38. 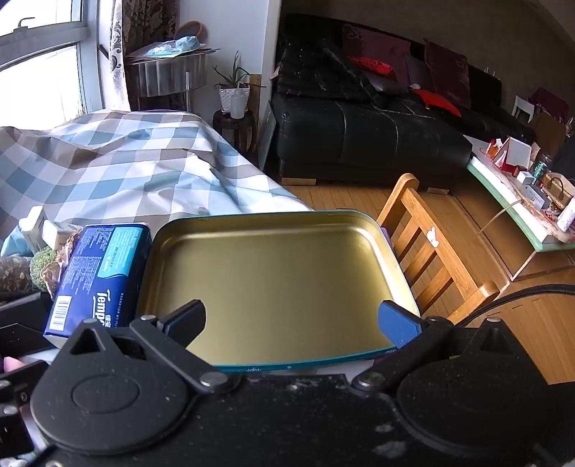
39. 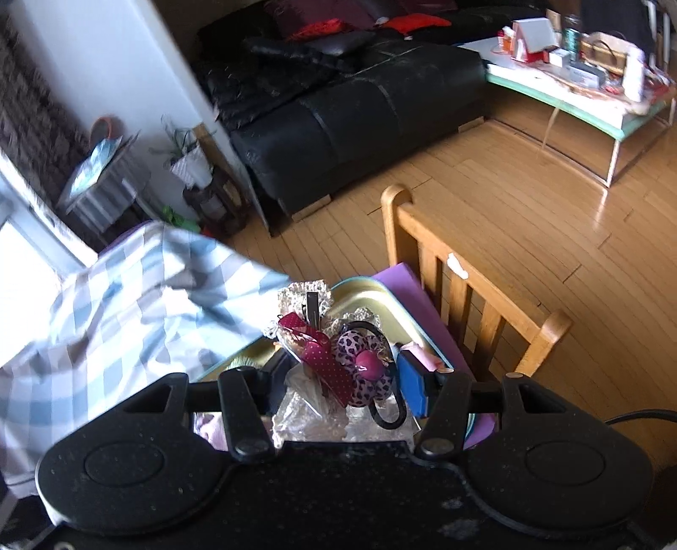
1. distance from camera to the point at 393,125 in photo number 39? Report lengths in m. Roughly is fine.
0.95
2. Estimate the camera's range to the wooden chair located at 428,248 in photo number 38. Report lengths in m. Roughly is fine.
0.32
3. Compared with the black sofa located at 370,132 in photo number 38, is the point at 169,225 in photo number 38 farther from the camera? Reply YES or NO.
NO.
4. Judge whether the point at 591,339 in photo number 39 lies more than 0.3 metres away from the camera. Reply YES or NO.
YES.
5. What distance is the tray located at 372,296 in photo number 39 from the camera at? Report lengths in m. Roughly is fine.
0.33
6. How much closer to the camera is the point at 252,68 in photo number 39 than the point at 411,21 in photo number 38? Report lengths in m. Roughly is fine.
0.72
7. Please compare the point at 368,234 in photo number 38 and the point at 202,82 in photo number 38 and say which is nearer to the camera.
point at 368,234 in photo number 38
